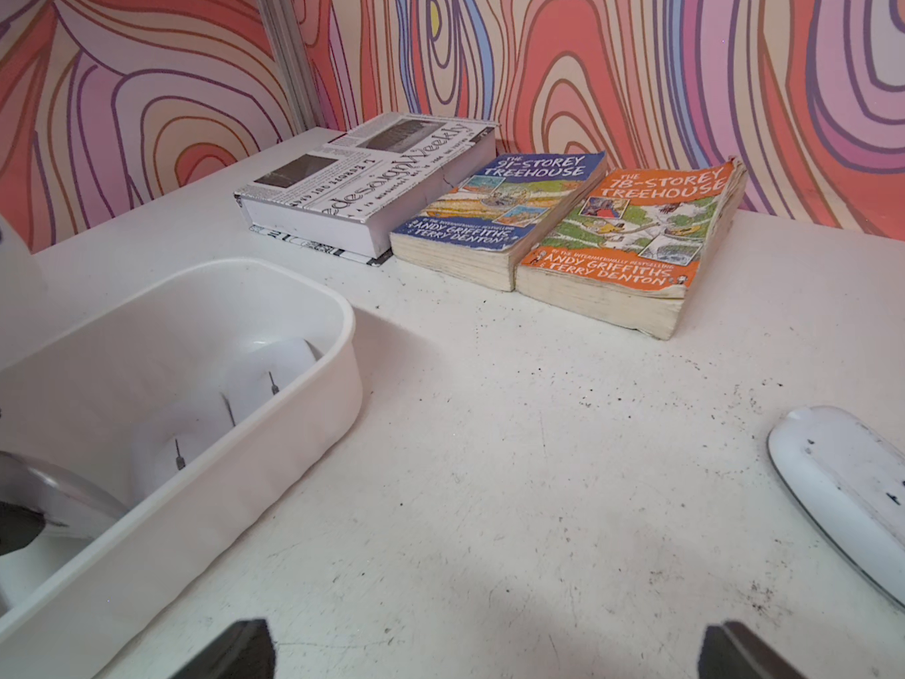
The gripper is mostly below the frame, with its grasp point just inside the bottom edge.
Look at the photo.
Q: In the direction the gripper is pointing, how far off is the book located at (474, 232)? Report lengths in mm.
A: About 343 mm.
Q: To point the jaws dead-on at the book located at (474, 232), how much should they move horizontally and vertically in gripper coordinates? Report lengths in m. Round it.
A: 0.02 m left; 0.03 m up.
